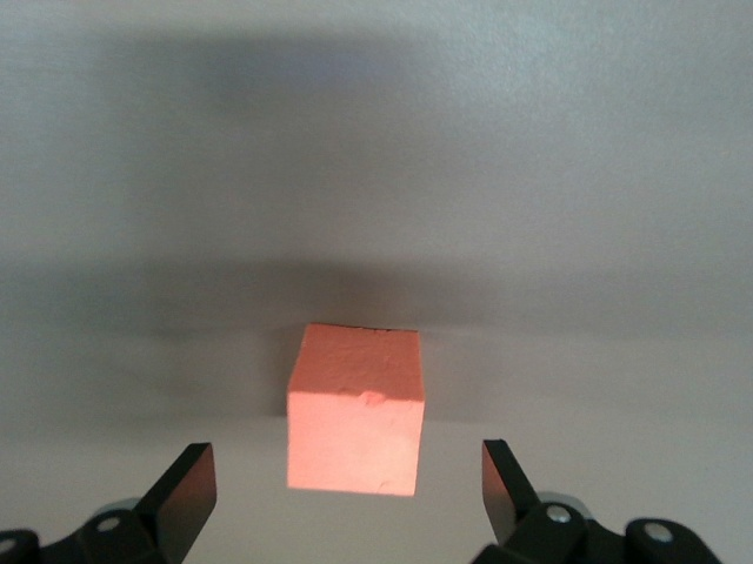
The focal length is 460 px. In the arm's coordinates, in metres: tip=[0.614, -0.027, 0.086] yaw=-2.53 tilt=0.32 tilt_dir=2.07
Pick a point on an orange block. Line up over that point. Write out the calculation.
Orange block: pixel (357, 382)
Going straight down, the gripper lands at: (363, 326)
Offset right in the image ≈ 0.000 m
Offset up in the image ≈ -0.006 m
Image right, in the arm's axes = (cos(yaw), sin(yaw)) = (cos(-2.53), sin(-2.53)) = (-0.819, -0.574)
Image up, in the arm's axes = (-sin(yaw), cos(yaw)) = (0.574, -0.819)
Move = offset right × image right + offset up × image up = 0.000 × (-0.819, -0.574) + (-0.006) × (0.574, -0.819) = (-0.003, 0.005) m
New position = tip + move = (0.614, -0.027) + (-0.003, 0.005) = (0.611, -0.022) m
Length of the move = √((-0.003)² + 0.005²) = 0.006 m
Already lined up (within 0.02 m)? 0.006 < 0.02, so yes
